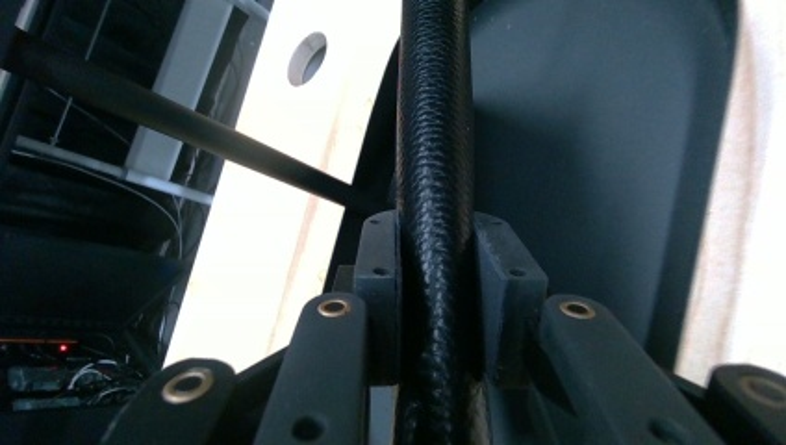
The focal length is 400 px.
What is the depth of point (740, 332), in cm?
13.4
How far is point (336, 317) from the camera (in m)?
0.071
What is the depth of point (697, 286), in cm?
14.4
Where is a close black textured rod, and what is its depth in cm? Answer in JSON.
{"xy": [434, 82], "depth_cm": 11.6}
